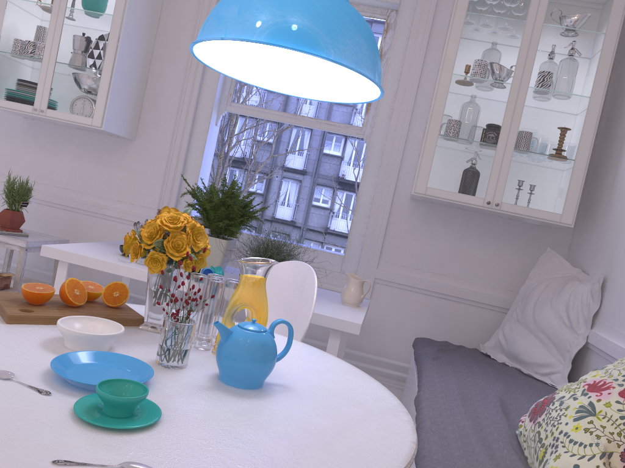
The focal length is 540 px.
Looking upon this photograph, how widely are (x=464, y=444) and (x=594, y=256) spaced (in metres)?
1.58

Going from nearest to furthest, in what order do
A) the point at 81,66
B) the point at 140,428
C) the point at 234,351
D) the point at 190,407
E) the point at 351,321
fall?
the point at 140,428
the point at 190,407
the point at 234,351
the point at 351,321
the point at 81,66

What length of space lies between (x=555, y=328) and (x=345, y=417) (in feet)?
5.95

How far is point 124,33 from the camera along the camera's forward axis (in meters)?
3.12

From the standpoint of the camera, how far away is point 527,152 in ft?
9.03

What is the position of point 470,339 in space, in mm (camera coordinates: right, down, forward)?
(931, 625, 3194)

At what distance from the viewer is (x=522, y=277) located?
3.14m

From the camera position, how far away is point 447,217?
126 inches

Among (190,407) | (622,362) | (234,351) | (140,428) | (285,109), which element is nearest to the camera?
(140,428)

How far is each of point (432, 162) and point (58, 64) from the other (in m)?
2.22

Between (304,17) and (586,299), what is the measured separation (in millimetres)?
2007

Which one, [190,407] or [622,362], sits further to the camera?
[622,362]

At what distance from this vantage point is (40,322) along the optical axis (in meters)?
1.33

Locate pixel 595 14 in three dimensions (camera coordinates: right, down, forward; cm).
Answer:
(141, -109, 269)

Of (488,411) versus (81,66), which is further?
(81,66)

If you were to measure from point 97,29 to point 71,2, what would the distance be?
0.23 meters

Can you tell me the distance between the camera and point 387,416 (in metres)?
1.22

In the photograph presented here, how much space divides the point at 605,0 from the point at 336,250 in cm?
437

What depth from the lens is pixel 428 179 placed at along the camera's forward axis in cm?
283

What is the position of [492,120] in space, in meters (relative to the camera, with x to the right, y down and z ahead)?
(0.93, -0.58, 2.78)

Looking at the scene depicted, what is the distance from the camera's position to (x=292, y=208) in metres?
6.75

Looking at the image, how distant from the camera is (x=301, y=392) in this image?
126cm
